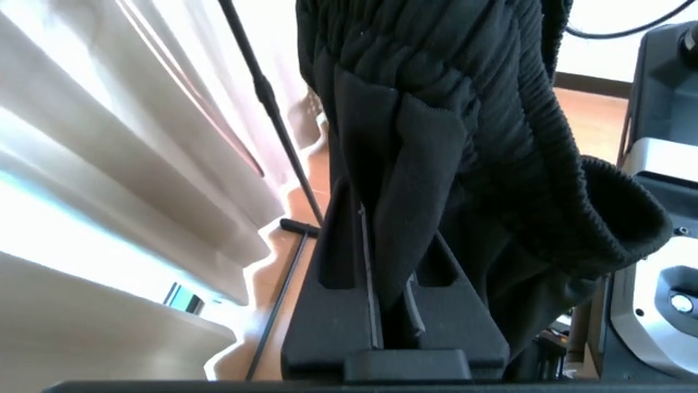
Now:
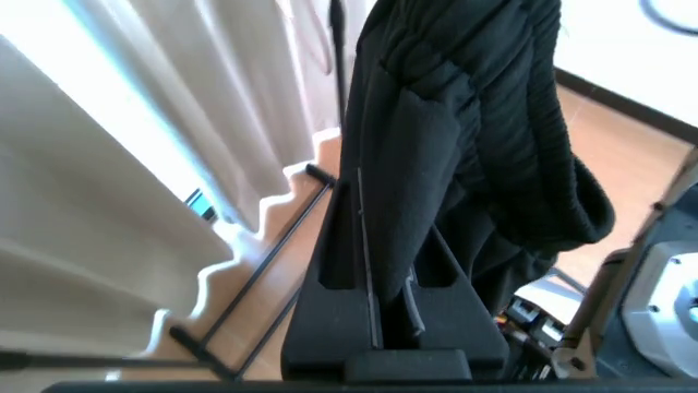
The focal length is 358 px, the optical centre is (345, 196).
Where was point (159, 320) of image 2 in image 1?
out of view
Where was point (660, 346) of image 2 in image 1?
[655, 348]
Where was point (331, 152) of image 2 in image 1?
[300, 201]
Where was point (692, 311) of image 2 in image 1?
[674, 300]
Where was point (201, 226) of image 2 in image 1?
[189, 320]
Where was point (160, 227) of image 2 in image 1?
[147, 336]
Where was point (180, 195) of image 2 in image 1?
[156, 299]
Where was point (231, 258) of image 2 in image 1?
[234, 340]
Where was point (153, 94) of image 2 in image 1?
[100, 217]
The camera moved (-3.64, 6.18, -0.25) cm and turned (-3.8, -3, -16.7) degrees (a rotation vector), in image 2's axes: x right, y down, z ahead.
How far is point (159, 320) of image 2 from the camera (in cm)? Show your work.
Same point in image 1: out of view, so can't triangulate
Estimated depth ≈ 120.7 cm
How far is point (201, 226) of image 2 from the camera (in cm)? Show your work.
Same point in image 1: (189, 320)
Lens distortion: small
With the camera's turn undone = (189, 320) rotated by (3.8, 3, 16.7) degrees = (189, 247)
Parallax in y = 247 − 226 = 21 px
Pixels from centre = 247 − 196 = 51 px
Depth = (focal length × move down − pixels from centre × move ahead) / parallax = (358 × 6.18 − 51 × (-0.25)) / 21 = (2212.44 − (-12.75)) / 21 = 2225.19 / 21 = 106.0 cm
